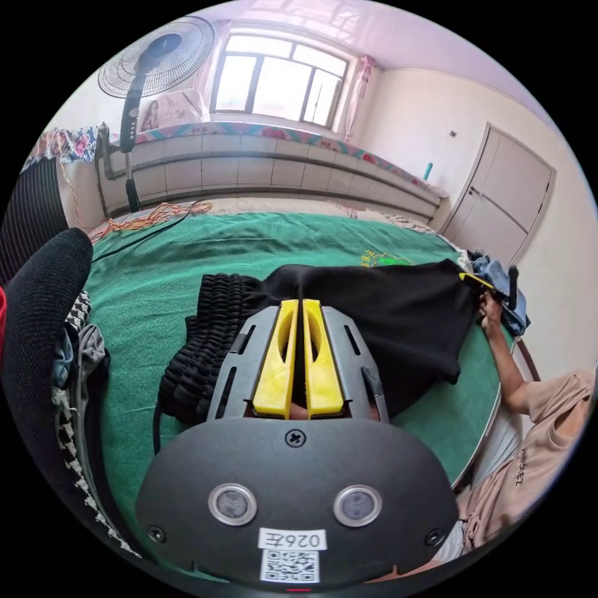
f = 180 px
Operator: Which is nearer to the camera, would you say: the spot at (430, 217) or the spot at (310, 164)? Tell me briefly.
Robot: the spot at (310, 164)
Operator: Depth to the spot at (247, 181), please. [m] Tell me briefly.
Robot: 1.17 m, roughly.
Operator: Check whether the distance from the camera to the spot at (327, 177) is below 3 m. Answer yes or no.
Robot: Yes
